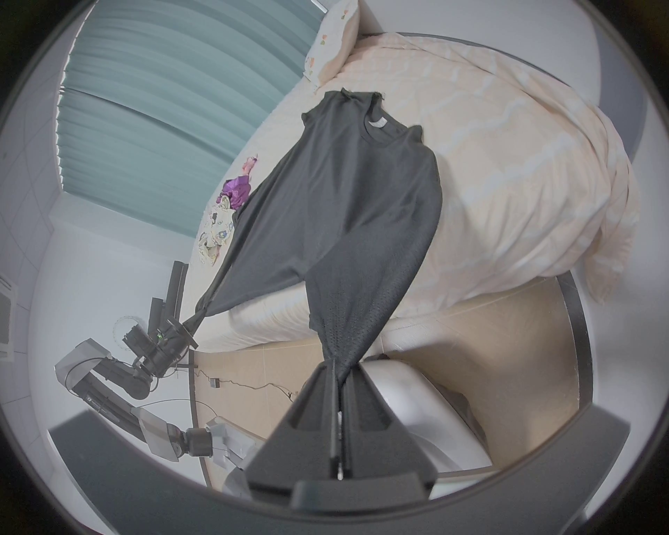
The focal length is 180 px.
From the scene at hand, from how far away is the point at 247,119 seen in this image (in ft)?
4.112

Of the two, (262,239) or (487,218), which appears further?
(262,239)

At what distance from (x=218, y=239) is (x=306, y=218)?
1.873 ft

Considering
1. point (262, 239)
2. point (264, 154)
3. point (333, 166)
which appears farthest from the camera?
point (264, 154)

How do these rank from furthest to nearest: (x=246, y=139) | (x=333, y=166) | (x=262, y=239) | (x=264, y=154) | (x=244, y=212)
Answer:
(x=246, y=139) → (x=264, y=154) → (x=244, y=212) → (x=262, y=239) → (x=333, y=166)

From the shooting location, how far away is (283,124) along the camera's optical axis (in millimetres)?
639

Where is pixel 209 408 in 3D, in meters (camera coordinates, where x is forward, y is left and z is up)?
(1.507, 1.439, -1.638)

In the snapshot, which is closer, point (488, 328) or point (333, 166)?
point (333, 166)

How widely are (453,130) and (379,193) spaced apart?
129 mm

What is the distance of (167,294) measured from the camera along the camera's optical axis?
80.68 inches

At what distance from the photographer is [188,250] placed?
95.51 inches

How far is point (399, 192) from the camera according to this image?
0.623ft

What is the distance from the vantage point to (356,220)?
22.1cm

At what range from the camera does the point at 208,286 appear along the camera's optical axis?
70.5cm

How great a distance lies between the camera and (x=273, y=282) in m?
0.324

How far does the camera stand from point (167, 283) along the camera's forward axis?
6.992 feet

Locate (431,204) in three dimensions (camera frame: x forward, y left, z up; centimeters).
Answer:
(15.6, -9.4, 6.1)

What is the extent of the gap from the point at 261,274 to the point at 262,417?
1130mm

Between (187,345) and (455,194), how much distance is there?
0.570 m

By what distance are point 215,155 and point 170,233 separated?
1.678 m

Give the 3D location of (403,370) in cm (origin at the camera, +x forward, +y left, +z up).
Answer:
(34.0, -14.9, -21.8)

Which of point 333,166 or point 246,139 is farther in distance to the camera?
point 246,139

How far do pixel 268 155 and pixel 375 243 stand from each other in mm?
667
